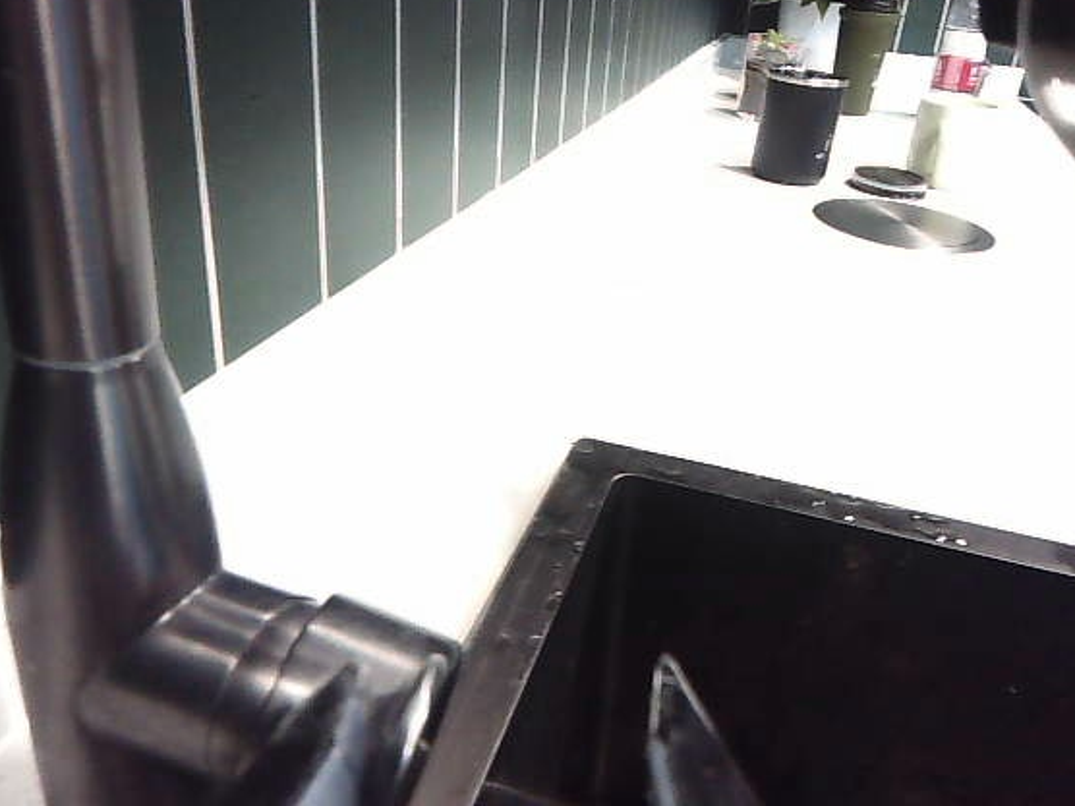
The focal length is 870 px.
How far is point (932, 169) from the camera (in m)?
1.00
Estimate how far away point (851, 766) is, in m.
0.42
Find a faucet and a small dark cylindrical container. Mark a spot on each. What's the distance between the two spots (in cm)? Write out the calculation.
Faucet: pixel (182, 681), depth: about 17.1 cm
Small dark cylindrical container: pixel (801, 99), depth: about 89.6 cm
Offset in the image plane: about 42.8 cm
Depth offset = 89.6 - 17.1 = 72.5 cm
Straight-line distance = sqrt(offset in the image plane^2 + depth offset^2) = sqrt(42.8^2 + 72.5^2) = 84.2 cm
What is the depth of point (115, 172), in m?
0.15
